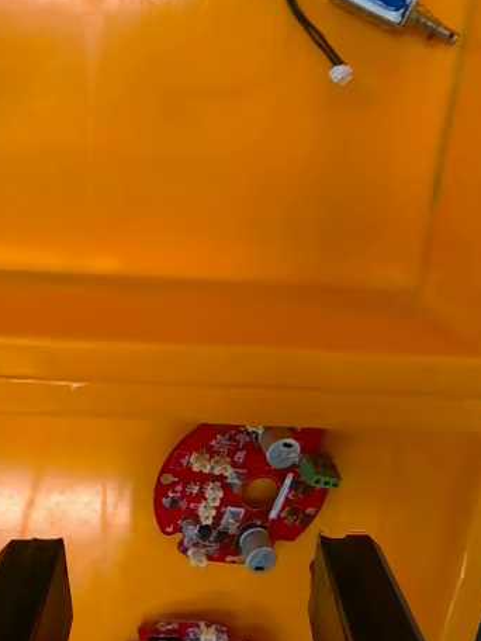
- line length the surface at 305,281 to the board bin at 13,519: 192 mm.
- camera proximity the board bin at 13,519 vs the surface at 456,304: The surface at 456,304.
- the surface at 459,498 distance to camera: 241 mm.
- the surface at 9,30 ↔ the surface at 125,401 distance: 153 mm.
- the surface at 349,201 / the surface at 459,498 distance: 134 mm.
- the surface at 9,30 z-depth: 206 mm.
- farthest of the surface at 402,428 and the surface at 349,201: The surface at 349,201.
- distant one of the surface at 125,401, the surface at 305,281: The surface at 305,281.
